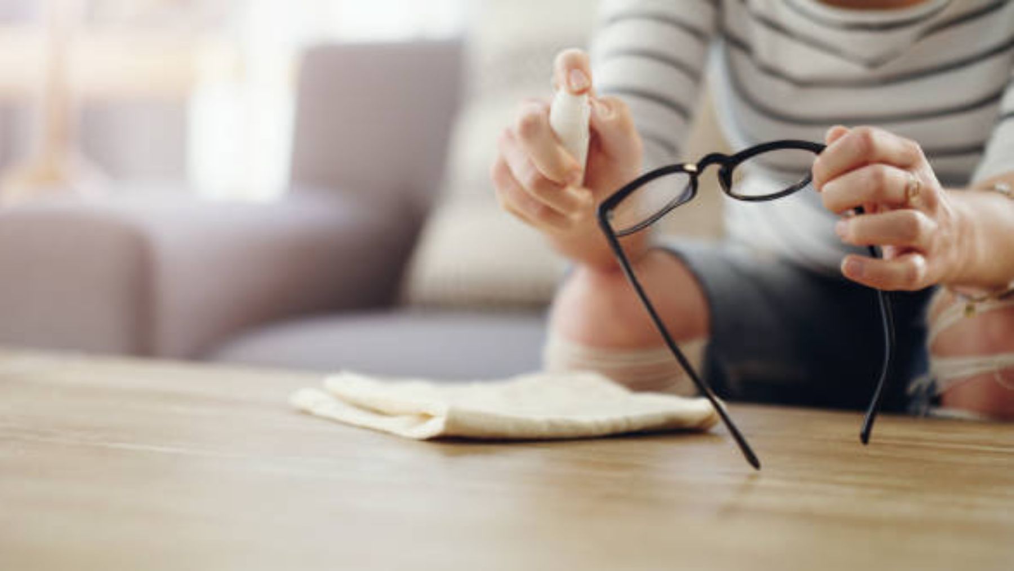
Q1. How much is the distance from the white spray nozzle at pixel 571,123 to the folded yellow cloth at pixel 503,406 in m? Number only.
A1. 0.142

Q2. Next: overall length of the eyeglass temple arm at pixel 679,354. [m] Number only.
A2. 0.125

Q3. How long would the folded yellow cloth at pixel 503,406 be if I held it up to a ruler in m? Number only.
A3. 0.205

